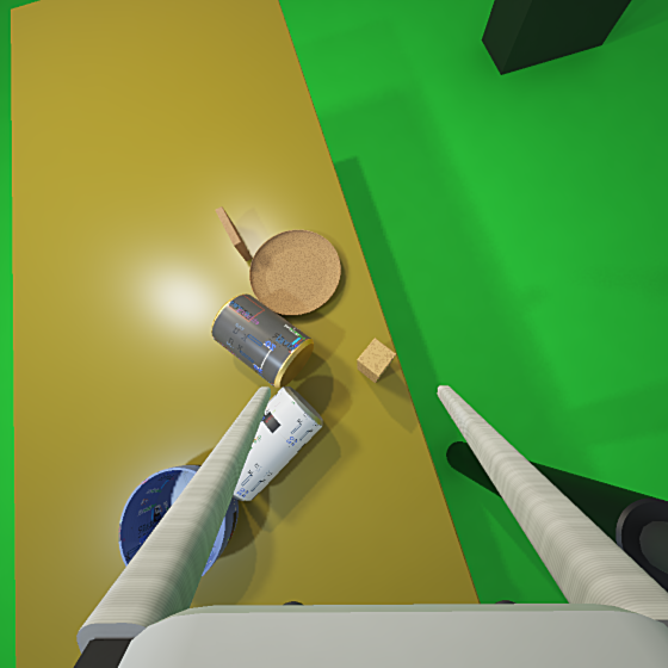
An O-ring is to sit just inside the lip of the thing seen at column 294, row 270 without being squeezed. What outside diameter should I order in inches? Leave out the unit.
5.1

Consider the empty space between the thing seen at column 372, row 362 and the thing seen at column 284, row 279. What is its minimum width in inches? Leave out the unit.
3.6

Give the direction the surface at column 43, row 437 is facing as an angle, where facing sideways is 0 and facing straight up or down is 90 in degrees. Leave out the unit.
90

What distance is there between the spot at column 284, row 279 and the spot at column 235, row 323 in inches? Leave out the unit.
4.6

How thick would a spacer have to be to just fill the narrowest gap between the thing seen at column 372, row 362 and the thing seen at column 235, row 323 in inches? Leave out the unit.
2.4

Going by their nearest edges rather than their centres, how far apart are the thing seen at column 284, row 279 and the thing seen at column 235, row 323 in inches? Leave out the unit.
0.3

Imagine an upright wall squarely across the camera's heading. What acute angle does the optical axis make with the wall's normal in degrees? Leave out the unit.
75

